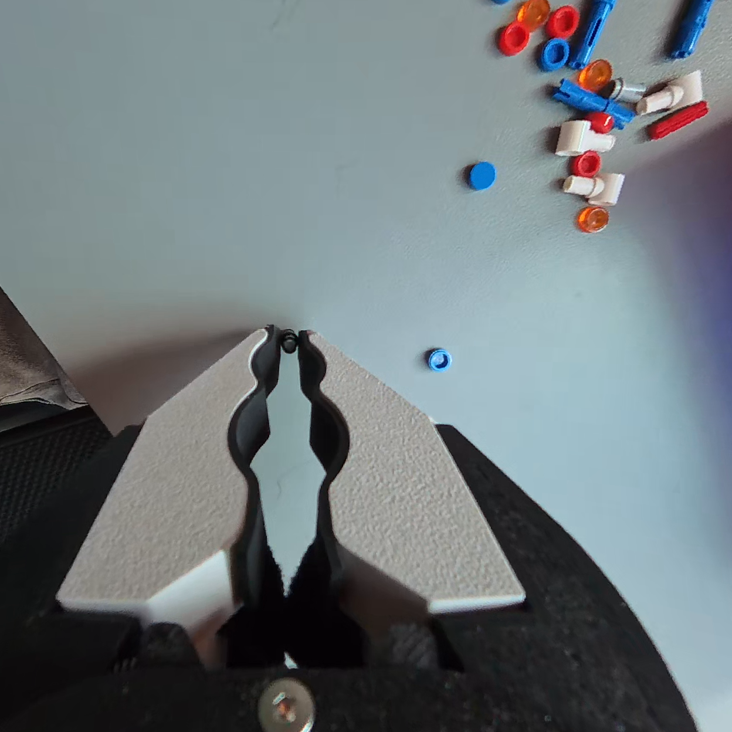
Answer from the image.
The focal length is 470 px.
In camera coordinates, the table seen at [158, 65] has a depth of 13 cm.
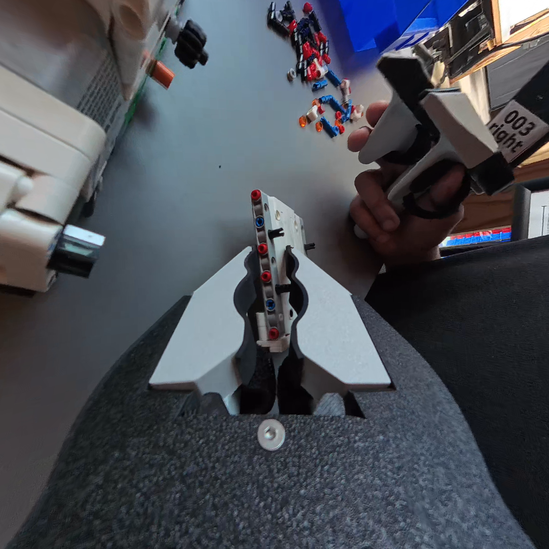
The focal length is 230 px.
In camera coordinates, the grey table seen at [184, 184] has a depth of 14 cm.
